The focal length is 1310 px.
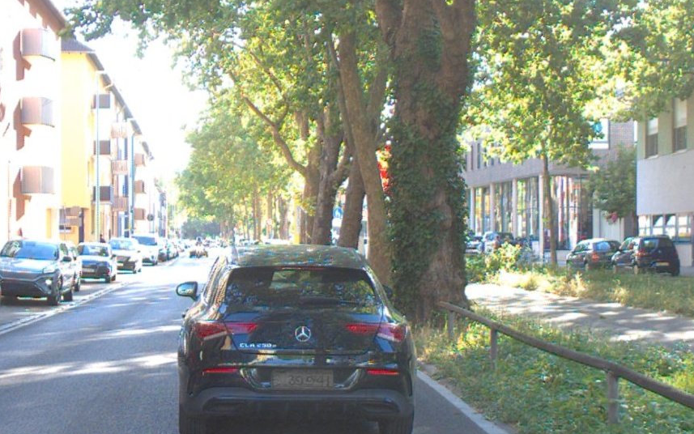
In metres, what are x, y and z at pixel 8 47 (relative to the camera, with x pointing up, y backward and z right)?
(6.37, -50.81, -13.34)

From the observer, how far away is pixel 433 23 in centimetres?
1938

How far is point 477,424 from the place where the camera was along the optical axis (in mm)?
11077

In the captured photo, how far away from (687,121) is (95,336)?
45.1 m

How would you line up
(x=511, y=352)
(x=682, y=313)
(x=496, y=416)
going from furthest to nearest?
(x=682, y=313), (x=511, y=352), (x=496, y=416)

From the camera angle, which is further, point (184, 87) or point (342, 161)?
point (184, 87)

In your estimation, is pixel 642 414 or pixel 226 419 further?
pixel 642 414

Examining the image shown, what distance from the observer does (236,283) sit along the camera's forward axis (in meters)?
9.10

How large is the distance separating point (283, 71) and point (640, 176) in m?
24.9

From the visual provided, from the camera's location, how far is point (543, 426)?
10.3 m

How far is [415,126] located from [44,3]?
42865 millimetres

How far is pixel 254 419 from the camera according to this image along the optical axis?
8.91 metres

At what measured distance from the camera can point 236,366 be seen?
8.80 meters

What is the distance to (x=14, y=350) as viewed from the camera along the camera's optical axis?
18.8 m

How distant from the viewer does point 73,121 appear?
78817 millimetres

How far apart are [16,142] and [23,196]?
252cm

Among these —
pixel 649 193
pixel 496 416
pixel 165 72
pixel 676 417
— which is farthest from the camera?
pixel 649 193

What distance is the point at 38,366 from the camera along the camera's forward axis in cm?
1580

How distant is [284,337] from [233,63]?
45856 mm

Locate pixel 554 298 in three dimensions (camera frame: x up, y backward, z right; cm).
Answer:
(-163, -2783, 434)

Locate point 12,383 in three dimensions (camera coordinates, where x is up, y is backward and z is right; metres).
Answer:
(-1.70, -13.83, -3.59)

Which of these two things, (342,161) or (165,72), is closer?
(342,161)

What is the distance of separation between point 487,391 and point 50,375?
5.18m
